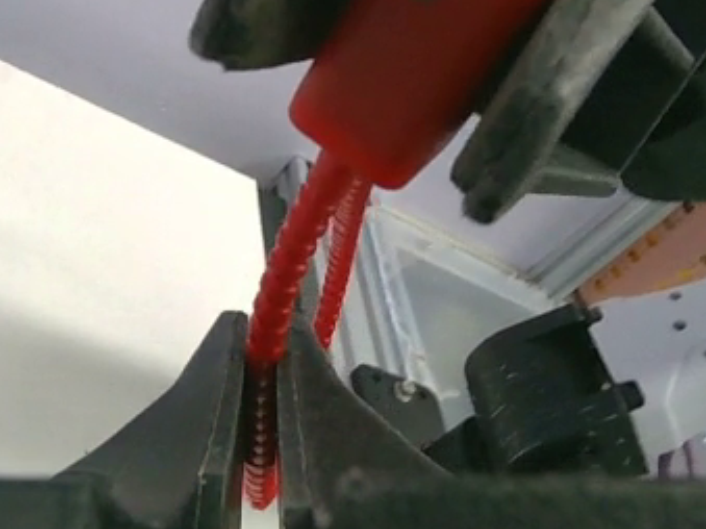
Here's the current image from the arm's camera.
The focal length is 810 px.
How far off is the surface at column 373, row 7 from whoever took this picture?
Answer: 0.082 m
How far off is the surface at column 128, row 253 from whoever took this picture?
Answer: 0.464 m
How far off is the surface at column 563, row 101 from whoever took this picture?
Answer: 0.068 m
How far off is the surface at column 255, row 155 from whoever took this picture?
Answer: 0.666 m
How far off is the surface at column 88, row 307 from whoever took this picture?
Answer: 0.417 m
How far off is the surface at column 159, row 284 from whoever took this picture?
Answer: 0.465 m
